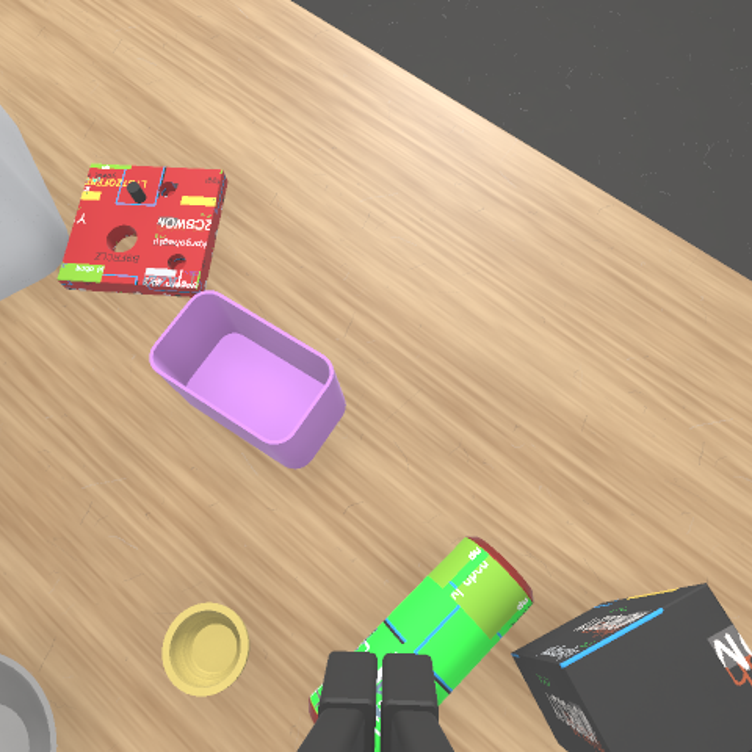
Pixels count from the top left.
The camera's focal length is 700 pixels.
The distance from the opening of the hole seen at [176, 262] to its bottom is 13mm.
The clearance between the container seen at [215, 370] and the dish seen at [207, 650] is 93mm.
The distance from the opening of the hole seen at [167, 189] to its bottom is 12mm.
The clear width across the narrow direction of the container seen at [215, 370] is 59mm.
